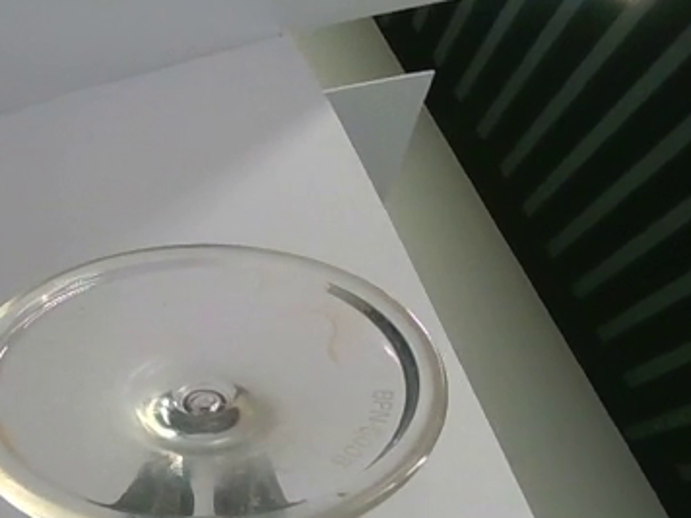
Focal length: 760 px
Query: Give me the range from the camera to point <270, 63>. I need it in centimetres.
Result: 92 centimetres
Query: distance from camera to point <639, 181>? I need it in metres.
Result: 2.06 metres
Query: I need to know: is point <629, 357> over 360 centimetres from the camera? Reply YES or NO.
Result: NO
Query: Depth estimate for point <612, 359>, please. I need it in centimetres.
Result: 233 centimetres
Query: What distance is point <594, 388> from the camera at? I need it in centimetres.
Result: 243 centimetres
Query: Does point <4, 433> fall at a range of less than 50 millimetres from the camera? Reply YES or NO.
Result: NO
